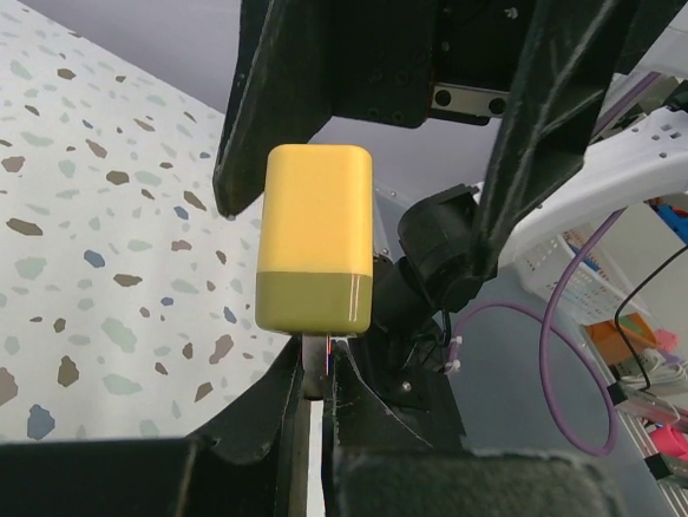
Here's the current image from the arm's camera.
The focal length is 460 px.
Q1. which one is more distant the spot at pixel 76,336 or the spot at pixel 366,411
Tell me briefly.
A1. The spot at pixel 76,336 is further.

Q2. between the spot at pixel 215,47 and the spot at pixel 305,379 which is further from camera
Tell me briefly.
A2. That would be the spot at pixel 215,47.

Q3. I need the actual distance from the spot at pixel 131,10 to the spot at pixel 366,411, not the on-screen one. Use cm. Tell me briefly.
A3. That's roughly 57.6 cm.

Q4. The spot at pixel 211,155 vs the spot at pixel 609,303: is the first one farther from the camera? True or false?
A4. False

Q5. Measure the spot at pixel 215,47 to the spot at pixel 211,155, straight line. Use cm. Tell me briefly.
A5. Straight line: 15.2 cm.

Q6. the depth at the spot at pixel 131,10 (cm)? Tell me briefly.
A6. Roughly 51.2 cm.

